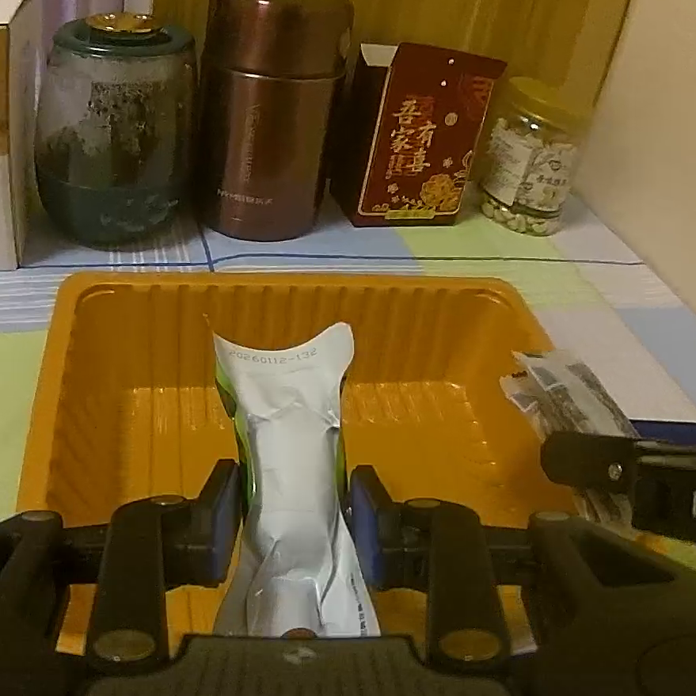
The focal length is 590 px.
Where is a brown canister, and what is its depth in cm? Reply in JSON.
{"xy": [275, 109], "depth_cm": 41.6}
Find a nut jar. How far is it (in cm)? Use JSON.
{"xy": [532, 157], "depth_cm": 51.6}
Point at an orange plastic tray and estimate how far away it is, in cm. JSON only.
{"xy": [108, 386], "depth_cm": 31.8}
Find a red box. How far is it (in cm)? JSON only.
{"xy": [425, 137], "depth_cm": 47.1}
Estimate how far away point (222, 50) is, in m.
0.394
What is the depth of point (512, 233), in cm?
56.1
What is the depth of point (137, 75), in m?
0.360
